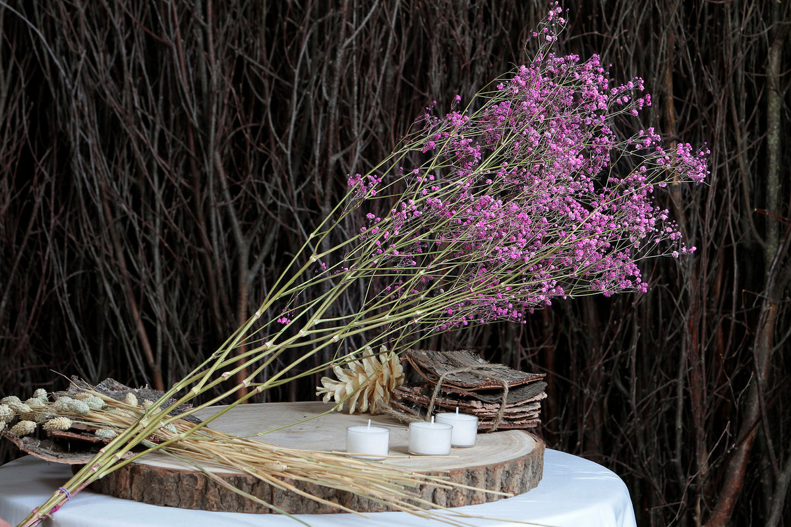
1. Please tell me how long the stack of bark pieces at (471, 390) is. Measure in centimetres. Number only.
14.6
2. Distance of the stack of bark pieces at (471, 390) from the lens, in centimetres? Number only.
111.4
